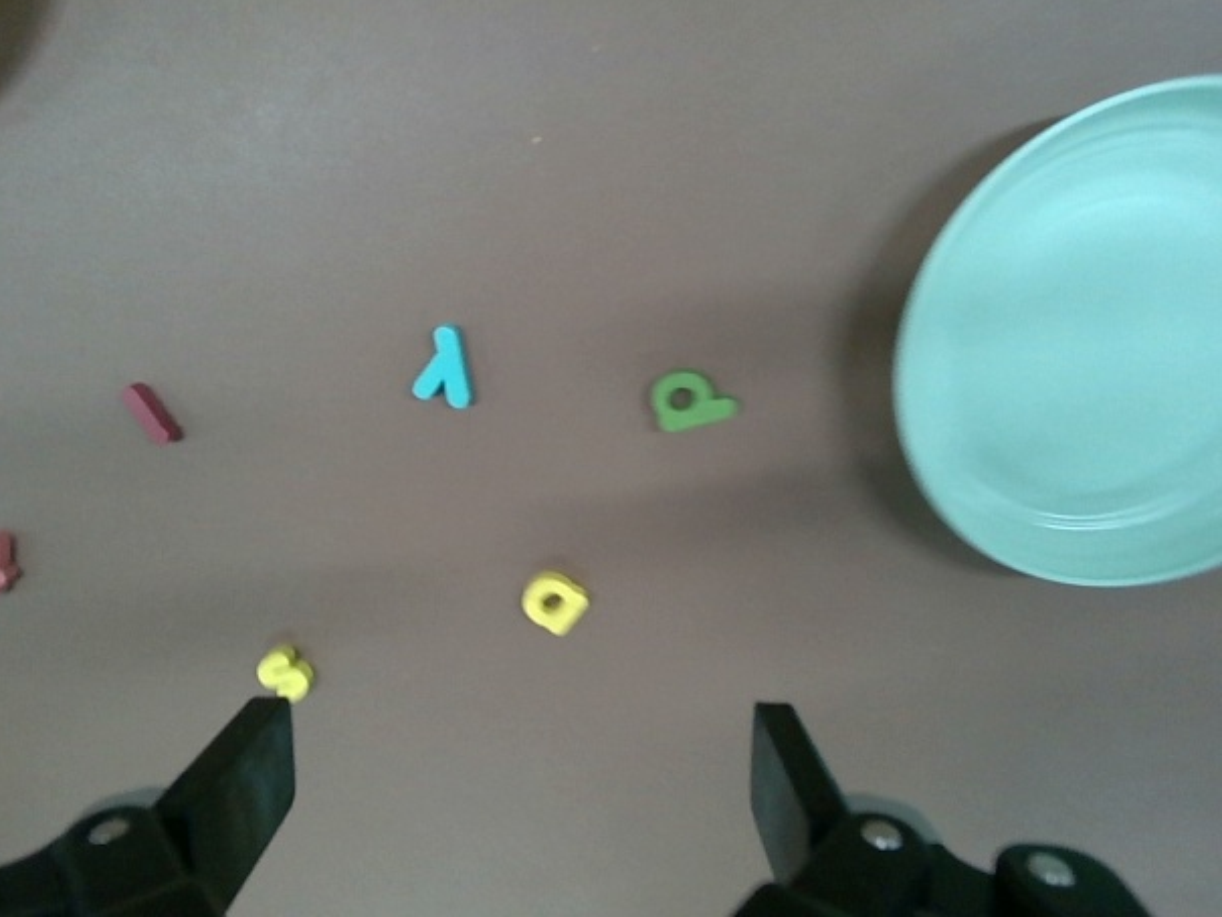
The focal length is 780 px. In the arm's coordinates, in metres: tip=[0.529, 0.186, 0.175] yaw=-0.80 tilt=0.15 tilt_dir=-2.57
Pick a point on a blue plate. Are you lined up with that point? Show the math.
Blue plate: pixel (1057, 360)
Spot straight below the gripper: (564, 459)
Gap right in the picture ~ 0.206 m
Gap up in the picture ~ 0.044 m
Picture right, in the arm's axes = (cos(yaw), sin(yaw)) = (cos(-0.80), sin(-0.80)) = (0.697, -0.717)
Picture up, in the arm's axes = (-sin(yaw), cos(yaw)) = (0.717, 0.697)
Move = gap right * picture right + gap up * picture up = 0.206 * (0.697, -0.717) + 0.044 * (0.717, 0.697) = (0.175, -0.117) m
Goal = tip + move = (0.529, 0.186) + (0.175, -0.117) = (0.704, 0.069) m
Length of the move = sqrt(0.175**2 + (-0.117)**2) = 0.211 m
Lined up (within 0.02 m)? 0.211 >= 0.02, so no
